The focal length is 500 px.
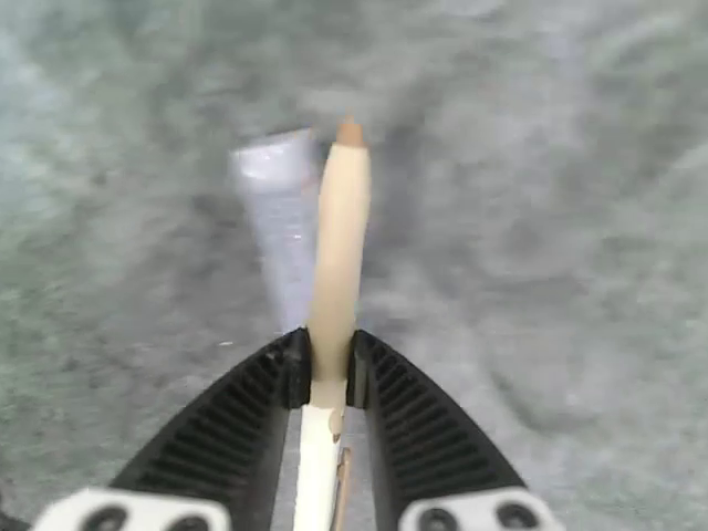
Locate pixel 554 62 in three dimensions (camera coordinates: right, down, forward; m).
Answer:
(0.049, -0.052, 0.128)

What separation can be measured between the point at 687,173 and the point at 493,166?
0.180 ft

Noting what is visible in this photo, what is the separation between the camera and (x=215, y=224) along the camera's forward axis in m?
0.147

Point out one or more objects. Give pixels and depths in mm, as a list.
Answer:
- cream stick (340, 221): 116 mm

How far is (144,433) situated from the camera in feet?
0.584

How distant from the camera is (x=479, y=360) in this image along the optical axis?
0.167m

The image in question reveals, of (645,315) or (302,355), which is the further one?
(645,315)

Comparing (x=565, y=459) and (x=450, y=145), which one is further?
(x=565, y=459)

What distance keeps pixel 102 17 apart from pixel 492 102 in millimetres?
102

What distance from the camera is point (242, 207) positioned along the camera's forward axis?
14.5 centimetres

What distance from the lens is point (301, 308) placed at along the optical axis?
155mm

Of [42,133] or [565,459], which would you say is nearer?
[42,133]

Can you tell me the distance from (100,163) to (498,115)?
0.110 meters

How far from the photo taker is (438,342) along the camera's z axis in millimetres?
164

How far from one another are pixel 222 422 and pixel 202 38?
94 millimetres

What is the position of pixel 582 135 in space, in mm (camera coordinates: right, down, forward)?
(59, -35, 135)

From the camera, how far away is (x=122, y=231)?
14.7cm

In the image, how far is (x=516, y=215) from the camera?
0.145 metres
